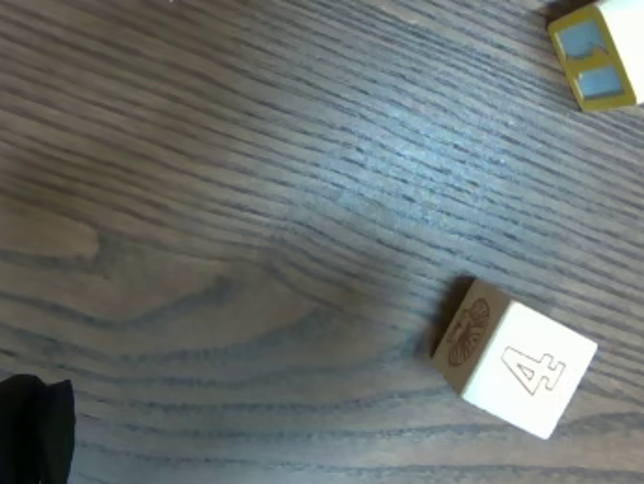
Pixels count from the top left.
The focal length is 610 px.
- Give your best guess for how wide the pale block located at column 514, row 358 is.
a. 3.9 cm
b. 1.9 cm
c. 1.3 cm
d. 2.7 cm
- a.
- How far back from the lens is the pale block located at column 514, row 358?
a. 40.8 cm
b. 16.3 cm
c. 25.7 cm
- b.
